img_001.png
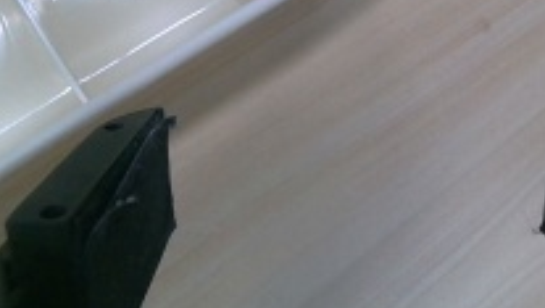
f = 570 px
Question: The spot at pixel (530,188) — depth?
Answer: 22.4 cm

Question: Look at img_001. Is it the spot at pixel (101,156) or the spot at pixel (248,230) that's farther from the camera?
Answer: the spot at pixel (248,230)

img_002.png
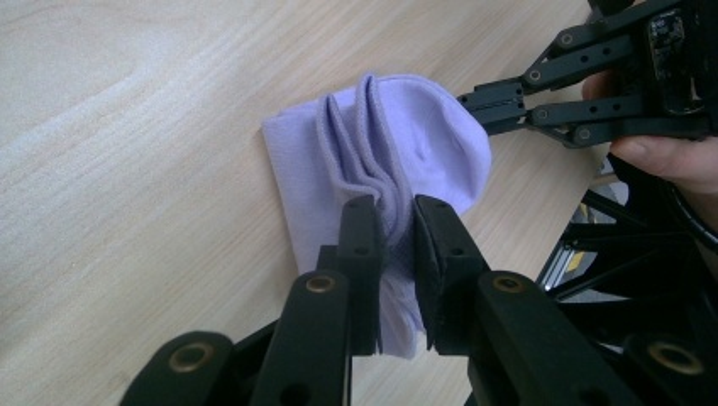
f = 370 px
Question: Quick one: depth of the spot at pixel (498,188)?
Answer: 23.5 cm

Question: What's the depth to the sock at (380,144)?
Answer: 11.1 cm

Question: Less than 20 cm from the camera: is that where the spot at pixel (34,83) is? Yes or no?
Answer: yes

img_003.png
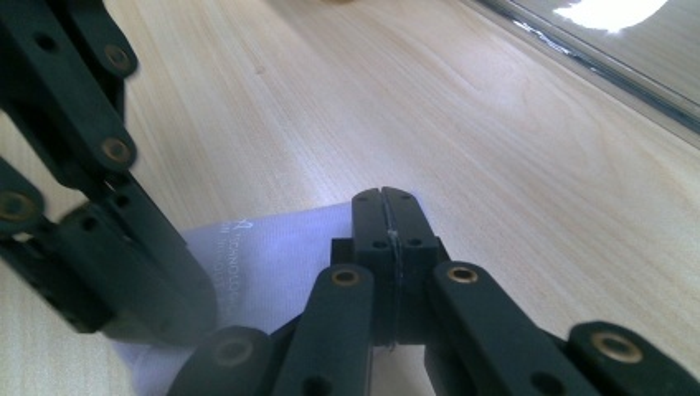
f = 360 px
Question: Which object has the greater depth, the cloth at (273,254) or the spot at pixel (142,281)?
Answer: the cloth at (273,254)

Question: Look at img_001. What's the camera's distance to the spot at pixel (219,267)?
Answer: 19.1 cm

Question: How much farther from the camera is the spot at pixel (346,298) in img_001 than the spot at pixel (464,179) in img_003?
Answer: 6.2 cm

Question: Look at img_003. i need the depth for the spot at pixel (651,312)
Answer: 11.0 cm

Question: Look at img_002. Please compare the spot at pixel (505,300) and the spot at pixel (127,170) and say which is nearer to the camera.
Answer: the spot at pixel (505,300)

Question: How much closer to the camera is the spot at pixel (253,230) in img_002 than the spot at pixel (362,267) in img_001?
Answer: 5.1 cm

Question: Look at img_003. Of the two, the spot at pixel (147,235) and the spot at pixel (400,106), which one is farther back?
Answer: the spot at pixel (400,106)

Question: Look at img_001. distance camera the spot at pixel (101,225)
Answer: 7.3 cm

